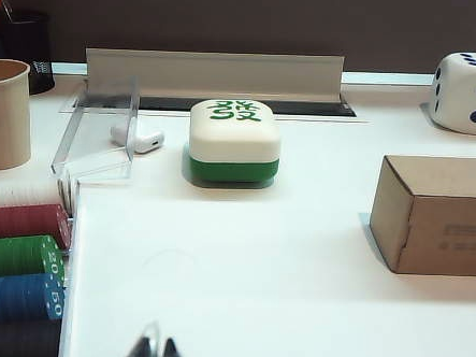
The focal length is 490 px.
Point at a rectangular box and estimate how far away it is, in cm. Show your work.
Position in the image: (449, 215)
Edges: (452, 274), (456, 158)
Size in pixels = √((456 − 452)² + (274 − 158)²) = 116 px
Real size ≈ 8.9 cm
Depth = focal length × real size / size in pixels = 490 × 8.9 / 116 = 37.6 cm
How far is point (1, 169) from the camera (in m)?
0.495
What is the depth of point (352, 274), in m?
0.363
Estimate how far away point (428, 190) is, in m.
0.343
